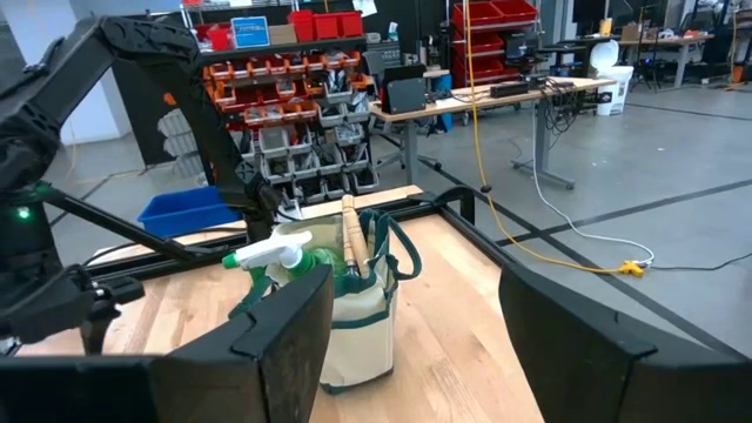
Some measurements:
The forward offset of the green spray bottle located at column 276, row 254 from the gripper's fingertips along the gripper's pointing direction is 27 centimetres.
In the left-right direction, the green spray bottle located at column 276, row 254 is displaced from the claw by 12 centimetres to the left.
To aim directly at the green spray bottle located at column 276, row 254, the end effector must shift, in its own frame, down.
